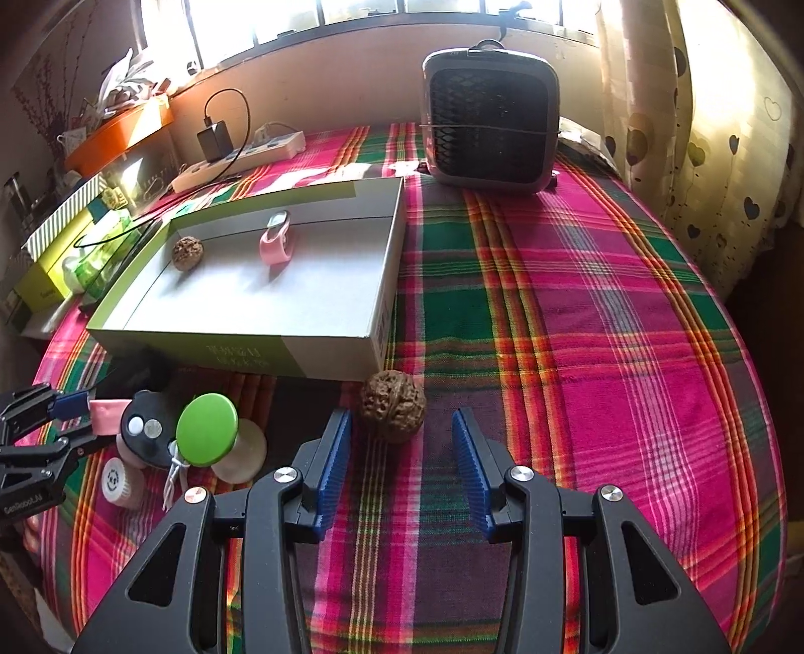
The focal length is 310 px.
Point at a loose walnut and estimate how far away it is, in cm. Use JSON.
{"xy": [393, 405], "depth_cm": 11.4}
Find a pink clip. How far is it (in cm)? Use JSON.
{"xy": [275, 245], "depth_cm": 19.6}
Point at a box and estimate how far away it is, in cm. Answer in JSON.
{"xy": [332, 347], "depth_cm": 12.2}
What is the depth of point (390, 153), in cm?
34.4
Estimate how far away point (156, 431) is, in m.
0.119
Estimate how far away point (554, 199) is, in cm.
24.3
